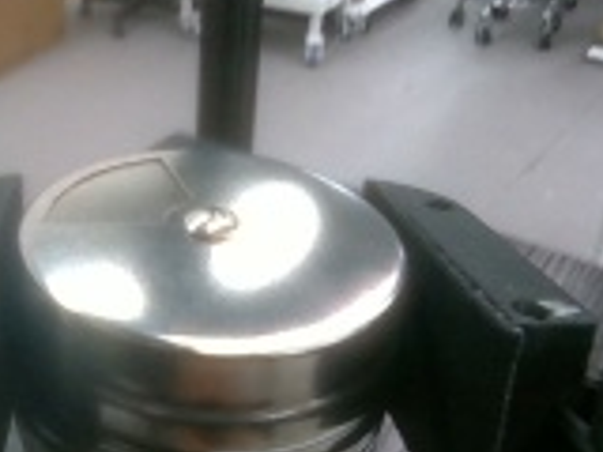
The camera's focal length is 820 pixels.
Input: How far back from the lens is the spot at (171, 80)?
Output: Roughly 2.57 m
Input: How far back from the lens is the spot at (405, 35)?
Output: Roughly 3.07 m
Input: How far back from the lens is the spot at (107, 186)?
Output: Roughly 0.08 m
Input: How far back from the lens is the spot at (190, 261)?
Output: Roughly 0.07 m
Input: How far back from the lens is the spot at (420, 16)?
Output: Roughly 3.24 m
